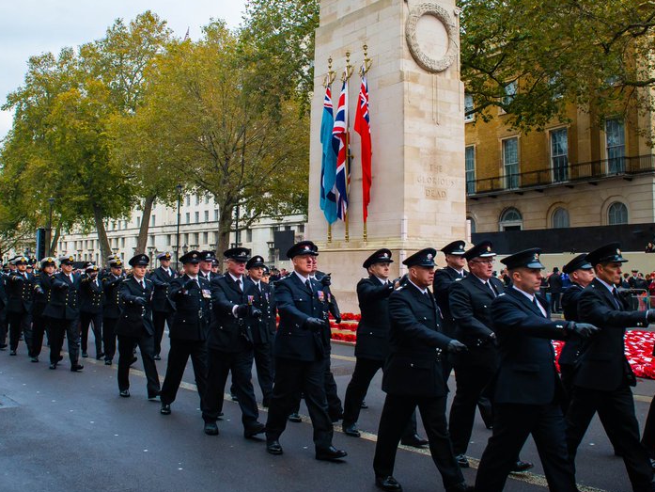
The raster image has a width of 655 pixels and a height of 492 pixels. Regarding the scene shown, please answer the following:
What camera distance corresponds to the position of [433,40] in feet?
61.4

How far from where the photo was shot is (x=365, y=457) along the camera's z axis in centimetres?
719

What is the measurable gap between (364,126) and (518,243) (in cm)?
1682

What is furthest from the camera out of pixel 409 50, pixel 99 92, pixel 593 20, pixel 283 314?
pixel 99 92

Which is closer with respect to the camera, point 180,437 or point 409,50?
point 180,437

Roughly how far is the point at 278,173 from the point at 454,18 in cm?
2031

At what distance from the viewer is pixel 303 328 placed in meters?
7.42

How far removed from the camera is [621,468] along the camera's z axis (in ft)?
22.1

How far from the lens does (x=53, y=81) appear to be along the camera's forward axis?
184 ft

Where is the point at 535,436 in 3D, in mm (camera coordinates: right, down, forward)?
(1387, 1269, 5136)

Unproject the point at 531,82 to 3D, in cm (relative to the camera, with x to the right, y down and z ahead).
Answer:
(902, -724, 3313)

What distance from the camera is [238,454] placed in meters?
7.36

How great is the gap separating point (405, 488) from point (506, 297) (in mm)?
1887

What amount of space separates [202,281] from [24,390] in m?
3.23

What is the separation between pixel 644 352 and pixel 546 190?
29.1 metres

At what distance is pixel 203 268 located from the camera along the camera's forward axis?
11039 millimetres

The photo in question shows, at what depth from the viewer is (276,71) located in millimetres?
33339

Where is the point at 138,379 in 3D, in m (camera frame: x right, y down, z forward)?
(-2.98, 2.09, 12.08)

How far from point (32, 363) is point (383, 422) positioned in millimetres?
9859

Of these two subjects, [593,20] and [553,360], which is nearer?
[553,360]

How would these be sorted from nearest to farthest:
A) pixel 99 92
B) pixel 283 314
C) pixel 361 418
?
1. pixel 283 314
2. pixel 361 418
3. pixel 99 92

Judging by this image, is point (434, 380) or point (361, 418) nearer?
point (434, 380)

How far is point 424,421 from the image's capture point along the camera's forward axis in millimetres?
5932
